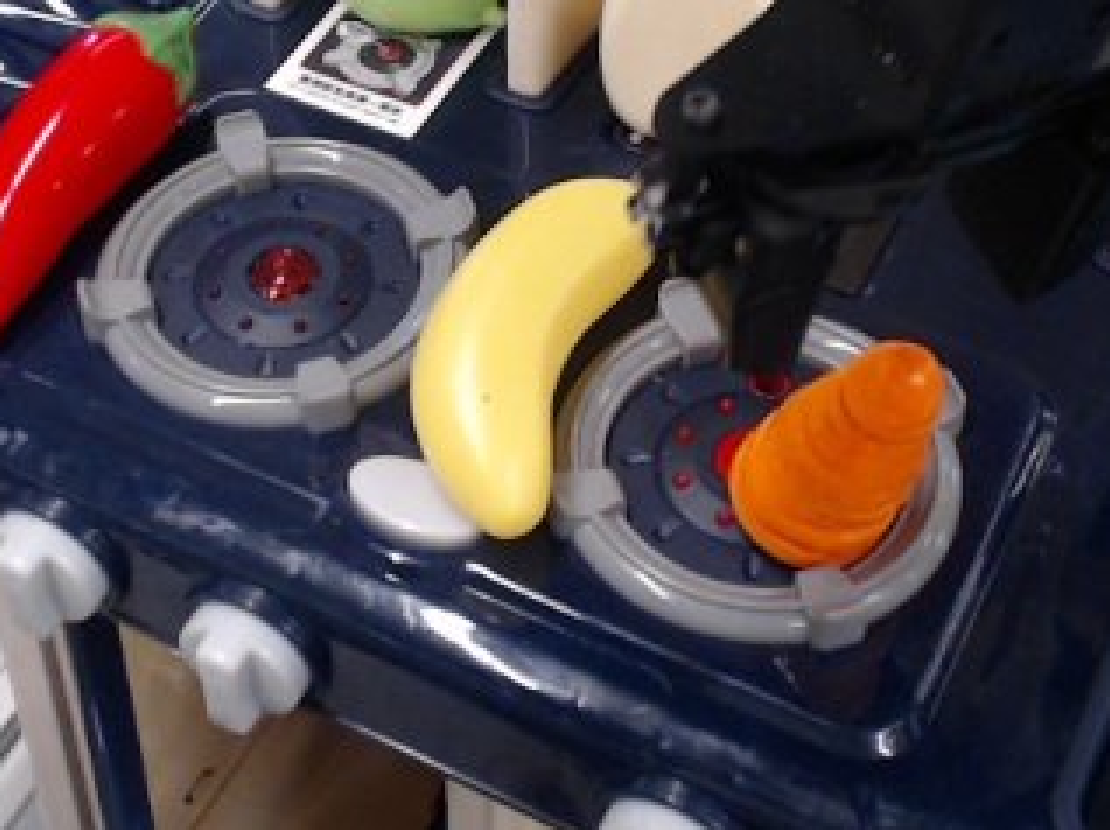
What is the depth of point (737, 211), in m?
0.306
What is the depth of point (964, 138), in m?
0.322
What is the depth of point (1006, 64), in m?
0.293
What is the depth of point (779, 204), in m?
0.304
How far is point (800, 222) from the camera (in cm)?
30.3
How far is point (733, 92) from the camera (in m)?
0.296
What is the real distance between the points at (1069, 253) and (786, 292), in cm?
6.5
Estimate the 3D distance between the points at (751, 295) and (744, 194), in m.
0.018
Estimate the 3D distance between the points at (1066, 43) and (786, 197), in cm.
4.4
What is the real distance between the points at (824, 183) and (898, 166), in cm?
1.3
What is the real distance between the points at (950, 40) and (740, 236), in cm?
4.2
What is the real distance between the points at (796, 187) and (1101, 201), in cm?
6.4
